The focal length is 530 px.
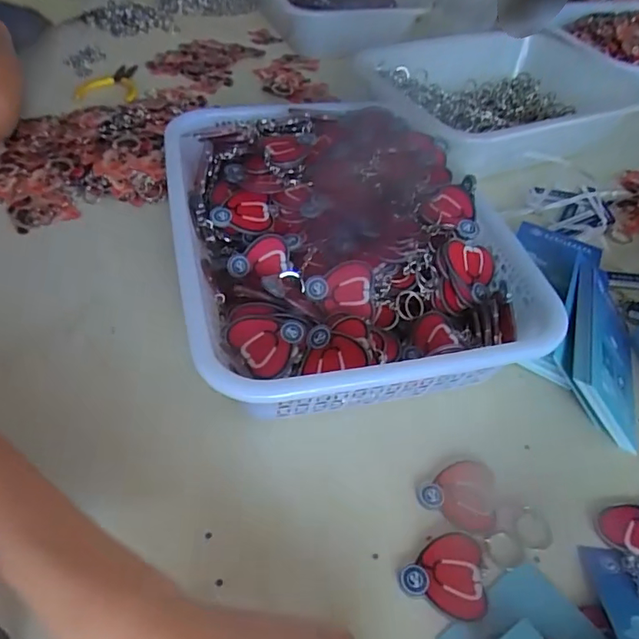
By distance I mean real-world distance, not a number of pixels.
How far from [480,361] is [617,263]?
306mm

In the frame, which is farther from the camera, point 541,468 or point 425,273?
point 425,273

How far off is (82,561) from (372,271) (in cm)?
27.7

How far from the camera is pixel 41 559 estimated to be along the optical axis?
0.763ft

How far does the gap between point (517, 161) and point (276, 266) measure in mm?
353

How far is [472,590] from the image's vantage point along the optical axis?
0.321 meters

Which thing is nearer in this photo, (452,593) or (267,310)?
(452,593)

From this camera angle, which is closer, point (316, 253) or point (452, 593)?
point (452, 593)

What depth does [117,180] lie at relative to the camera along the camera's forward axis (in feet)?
1.853

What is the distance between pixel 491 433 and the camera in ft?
1.321

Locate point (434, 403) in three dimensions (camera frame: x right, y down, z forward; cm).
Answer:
(8.9, 6.5, 41.2)

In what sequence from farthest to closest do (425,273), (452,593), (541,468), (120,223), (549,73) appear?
1. (549,73)
2. (120,223)
3. (425,273)
4. (541,468)
5. (452,593)

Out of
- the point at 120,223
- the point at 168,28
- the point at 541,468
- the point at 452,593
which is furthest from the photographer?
the point at 168,28

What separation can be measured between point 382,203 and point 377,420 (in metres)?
0.181

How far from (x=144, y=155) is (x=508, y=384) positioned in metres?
0.434

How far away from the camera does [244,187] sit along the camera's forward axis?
0.472 m

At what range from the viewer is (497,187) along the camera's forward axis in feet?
2.123

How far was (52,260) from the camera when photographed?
51.2 cm

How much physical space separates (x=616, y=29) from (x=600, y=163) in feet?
0.834

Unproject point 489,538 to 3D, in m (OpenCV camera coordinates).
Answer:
(0.111, 0.142, 0.346)

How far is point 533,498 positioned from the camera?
0.372 metres

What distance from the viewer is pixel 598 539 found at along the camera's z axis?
0.353m

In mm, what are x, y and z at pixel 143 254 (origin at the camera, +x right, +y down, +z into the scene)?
(-170, -63, 513)
